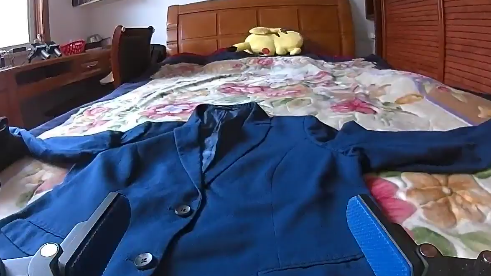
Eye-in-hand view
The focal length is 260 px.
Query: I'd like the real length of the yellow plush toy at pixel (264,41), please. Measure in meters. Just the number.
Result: 0.37
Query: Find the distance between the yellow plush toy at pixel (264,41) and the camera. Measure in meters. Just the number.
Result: 1.61
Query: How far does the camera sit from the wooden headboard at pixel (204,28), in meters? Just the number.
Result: 1.84
